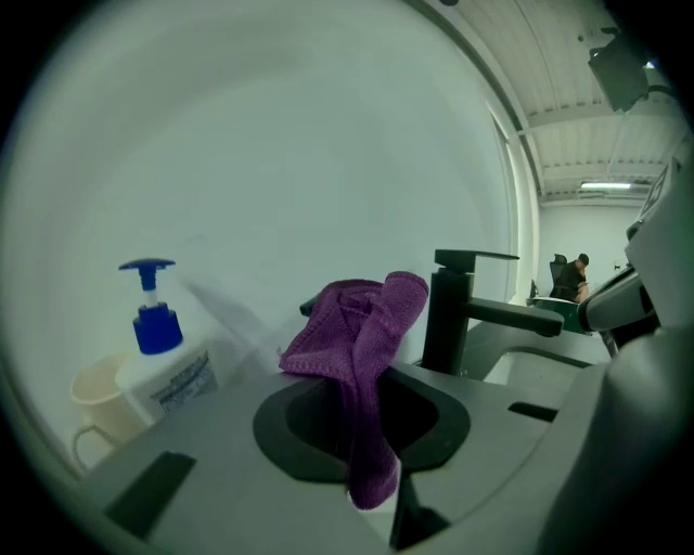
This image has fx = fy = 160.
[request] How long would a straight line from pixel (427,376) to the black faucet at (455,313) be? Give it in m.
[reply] 0.125
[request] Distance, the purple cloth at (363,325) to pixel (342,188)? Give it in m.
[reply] 0.146
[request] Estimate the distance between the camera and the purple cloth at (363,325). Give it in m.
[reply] 0.096
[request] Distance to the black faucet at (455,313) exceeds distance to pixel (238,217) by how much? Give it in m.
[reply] 0.043
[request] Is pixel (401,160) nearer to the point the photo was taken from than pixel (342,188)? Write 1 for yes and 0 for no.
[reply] 0
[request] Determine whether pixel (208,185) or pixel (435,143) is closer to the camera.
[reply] pixel (208,185)
